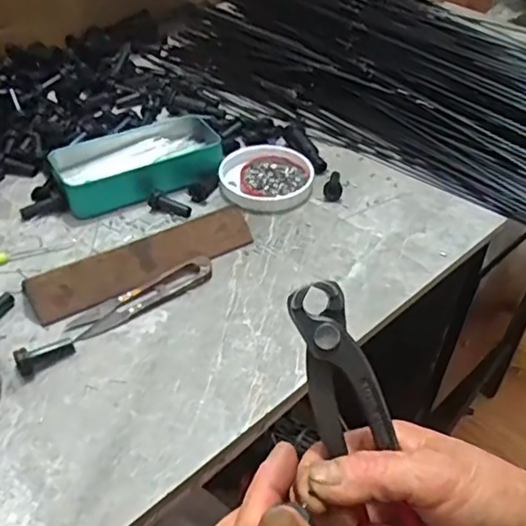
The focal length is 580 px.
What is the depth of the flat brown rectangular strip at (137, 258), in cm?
46.0
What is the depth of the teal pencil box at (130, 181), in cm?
54.8
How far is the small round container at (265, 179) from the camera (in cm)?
55.7
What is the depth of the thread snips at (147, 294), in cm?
44.6
